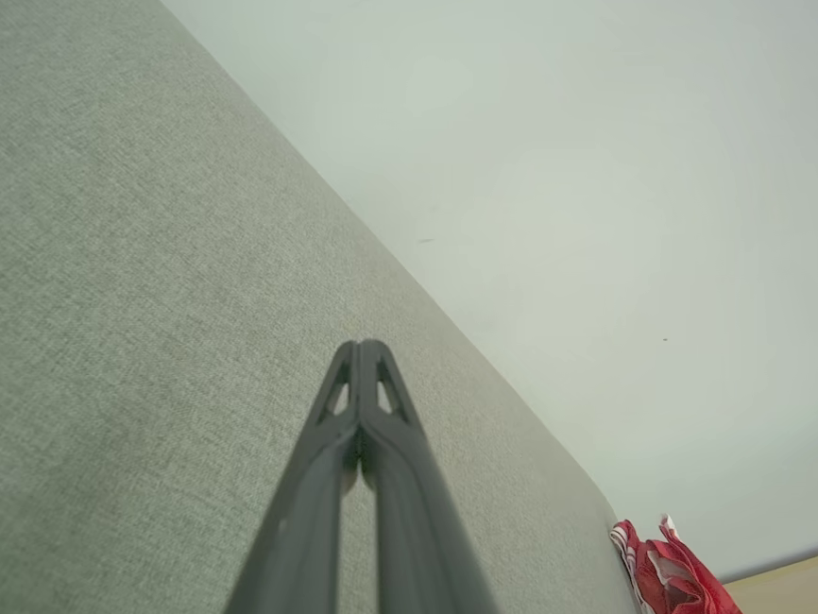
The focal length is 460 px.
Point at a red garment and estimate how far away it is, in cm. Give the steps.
Location: (690, 611)
Opposite edges: (640, 609), (716, 579)
Apparent span = sqrt((716 - 640)**2 + (609 - 579)**2) = 82 px
Physical span ~ 7.5 cm
Depth = focal length * physical span / apparent span = 460 * 7.5 / 82 = 42.1 cm
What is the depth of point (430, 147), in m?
0.525
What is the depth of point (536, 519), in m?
0.352
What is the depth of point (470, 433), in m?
0.339
